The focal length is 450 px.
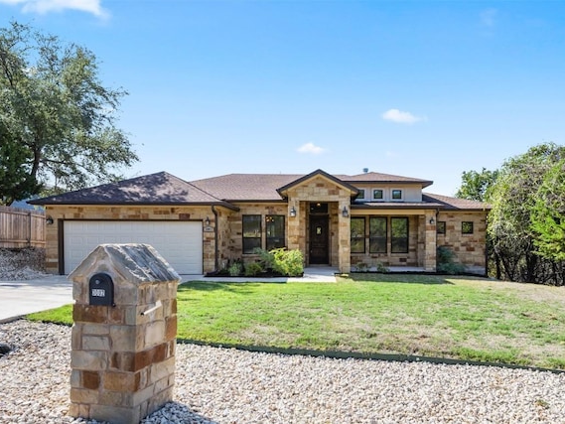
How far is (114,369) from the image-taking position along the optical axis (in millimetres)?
3450

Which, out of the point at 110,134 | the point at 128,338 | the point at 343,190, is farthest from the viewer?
the point at 110,134

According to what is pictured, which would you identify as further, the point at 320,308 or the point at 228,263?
the point at 228,263

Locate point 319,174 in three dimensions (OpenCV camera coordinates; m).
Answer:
(1.24, -1.28, 15.13)

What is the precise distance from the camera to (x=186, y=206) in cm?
1445

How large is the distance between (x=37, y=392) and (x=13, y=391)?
0.70 ft

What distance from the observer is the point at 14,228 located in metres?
17.0

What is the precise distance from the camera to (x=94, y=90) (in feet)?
68.6

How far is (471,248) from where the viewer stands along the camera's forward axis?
60.2 feet

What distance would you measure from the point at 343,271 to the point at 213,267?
438 centimetres

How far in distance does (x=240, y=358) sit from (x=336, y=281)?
772 cm

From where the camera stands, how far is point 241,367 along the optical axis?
5217 mm

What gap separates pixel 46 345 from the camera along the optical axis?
581cm

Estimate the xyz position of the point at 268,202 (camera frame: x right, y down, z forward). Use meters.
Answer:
(-0.53, -0.37, 16.76)

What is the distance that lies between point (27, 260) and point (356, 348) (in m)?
14.0

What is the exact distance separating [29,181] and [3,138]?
196 centimetres

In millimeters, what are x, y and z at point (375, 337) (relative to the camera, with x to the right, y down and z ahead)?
(1354, 1818, 6510)

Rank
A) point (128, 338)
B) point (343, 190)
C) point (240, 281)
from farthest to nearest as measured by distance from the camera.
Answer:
point (343, 190), point (240, 281), point (128, 338)

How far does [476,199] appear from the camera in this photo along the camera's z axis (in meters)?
26.0

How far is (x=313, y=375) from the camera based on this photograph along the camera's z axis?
5.04 meters

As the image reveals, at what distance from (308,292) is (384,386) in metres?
5.59

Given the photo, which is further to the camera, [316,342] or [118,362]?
[316,342]
